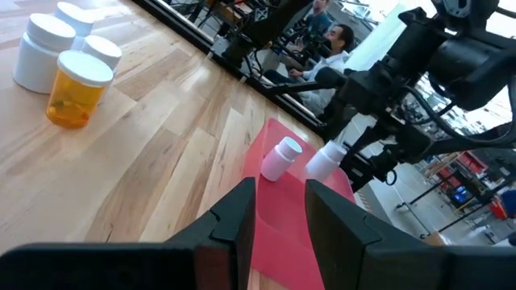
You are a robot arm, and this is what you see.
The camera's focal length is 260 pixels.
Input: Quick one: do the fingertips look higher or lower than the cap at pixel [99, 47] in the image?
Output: Lower.
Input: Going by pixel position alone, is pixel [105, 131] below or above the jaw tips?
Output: Above.
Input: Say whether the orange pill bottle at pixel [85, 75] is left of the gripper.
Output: Yes.
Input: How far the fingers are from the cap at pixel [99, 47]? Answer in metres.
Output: 0.279 m.
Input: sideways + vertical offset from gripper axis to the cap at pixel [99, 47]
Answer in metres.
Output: 0.184 m to the left and 0.061 m up.
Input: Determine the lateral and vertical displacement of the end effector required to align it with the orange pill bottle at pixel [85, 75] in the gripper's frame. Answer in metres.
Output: 0.172 m to the left and 0.036 m up.
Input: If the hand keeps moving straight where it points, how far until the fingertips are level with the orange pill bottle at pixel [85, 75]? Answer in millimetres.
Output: 150 mm.
